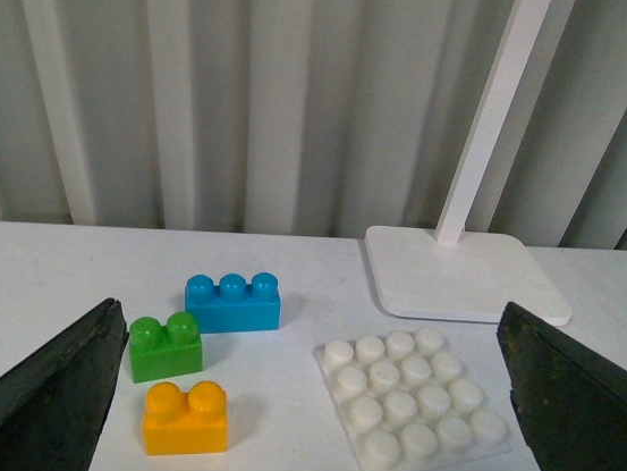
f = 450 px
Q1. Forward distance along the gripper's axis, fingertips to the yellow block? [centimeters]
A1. 14.3 centimetres

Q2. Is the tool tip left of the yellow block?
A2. nope

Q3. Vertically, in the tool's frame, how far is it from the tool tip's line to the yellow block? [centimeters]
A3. down by 22.7 centimetres

